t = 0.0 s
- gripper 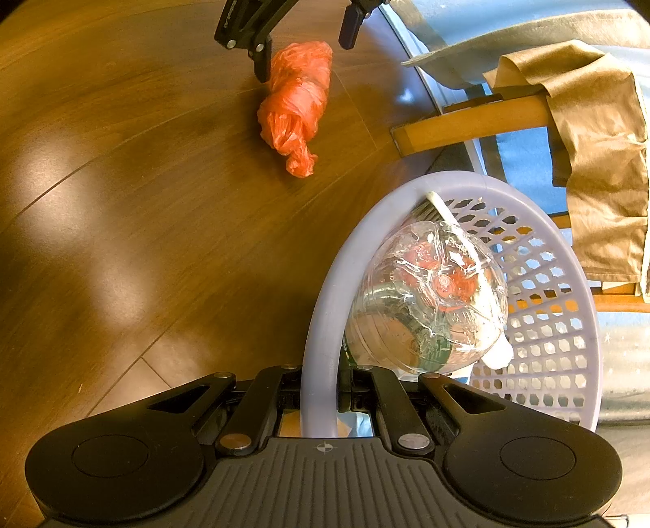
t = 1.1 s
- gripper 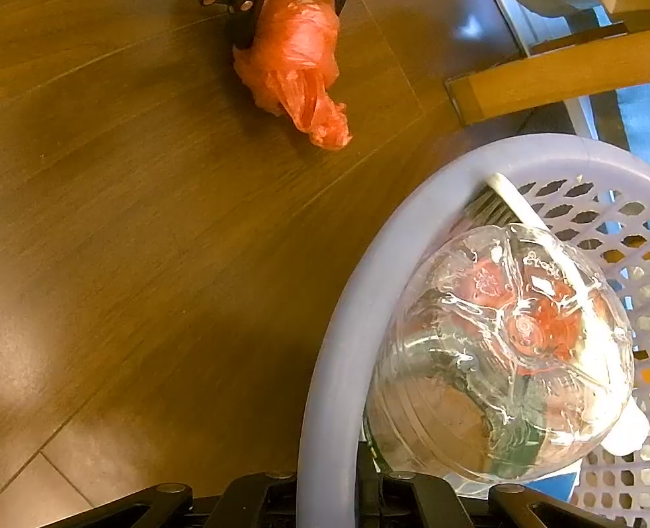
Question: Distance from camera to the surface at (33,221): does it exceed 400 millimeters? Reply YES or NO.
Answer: NO

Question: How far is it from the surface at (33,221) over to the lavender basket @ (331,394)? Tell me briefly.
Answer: It's about 177 millimeters.

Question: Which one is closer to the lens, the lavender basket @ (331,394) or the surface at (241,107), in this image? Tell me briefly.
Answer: The lavender basket @ (331,394).

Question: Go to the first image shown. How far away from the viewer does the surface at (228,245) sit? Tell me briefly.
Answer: It's 250 millimeters away.

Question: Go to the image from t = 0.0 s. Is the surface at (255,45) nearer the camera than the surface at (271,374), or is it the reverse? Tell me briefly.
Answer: The surface at (271,374), it seems.

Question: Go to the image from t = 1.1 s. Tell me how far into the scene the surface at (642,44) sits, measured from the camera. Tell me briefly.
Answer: It's 335 millimeters away.

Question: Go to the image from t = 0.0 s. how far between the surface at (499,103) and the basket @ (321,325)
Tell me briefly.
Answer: ~424 millimeters

